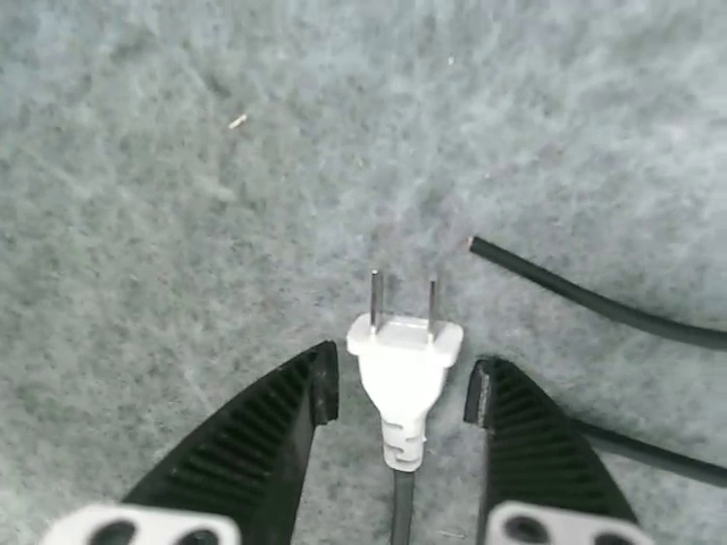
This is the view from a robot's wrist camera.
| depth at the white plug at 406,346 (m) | 0.115 |
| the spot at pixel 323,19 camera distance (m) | 0.097 |
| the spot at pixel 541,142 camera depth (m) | 0.100 |
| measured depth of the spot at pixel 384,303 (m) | 0.119 |
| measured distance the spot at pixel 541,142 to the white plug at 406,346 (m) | 0.051 |
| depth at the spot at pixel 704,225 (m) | 0.101 |
